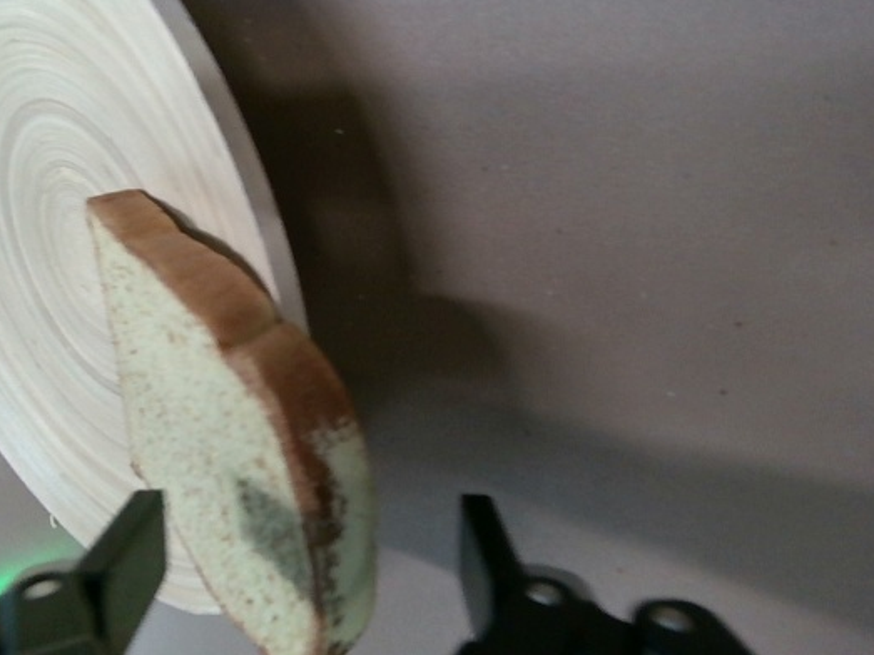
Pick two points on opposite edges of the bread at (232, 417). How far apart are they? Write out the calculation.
Physical span ≈ 14.1 cm
Edges: (100, 196), (361, 630)
Span in the image = sqrt((361 - 100)^2 + (630 - 196)^2) = 506 px
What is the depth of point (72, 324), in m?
0.292
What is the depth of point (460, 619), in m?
0.217
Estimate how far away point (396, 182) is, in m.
0.171
